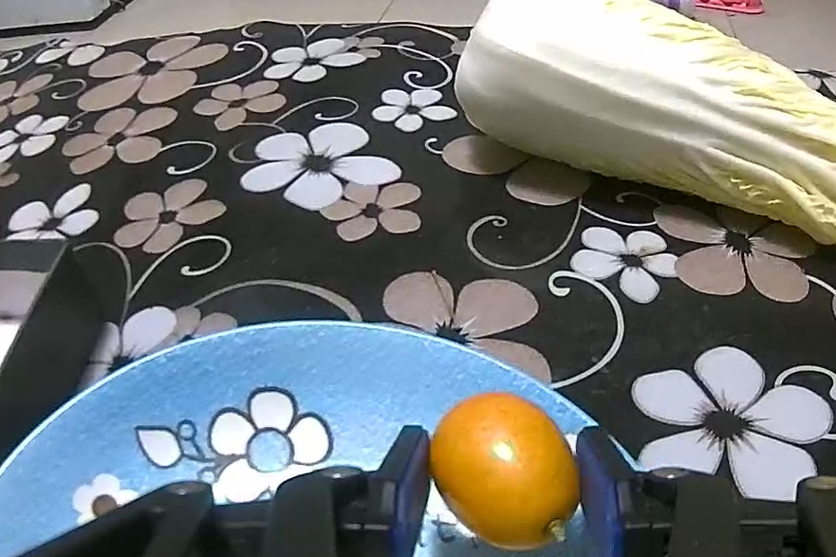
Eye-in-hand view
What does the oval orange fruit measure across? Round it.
3 centimeters.
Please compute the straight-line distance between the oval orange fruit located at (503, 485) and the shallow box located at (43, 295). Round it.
18 centimeters.
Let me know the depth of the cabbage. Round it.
28 centimeters.
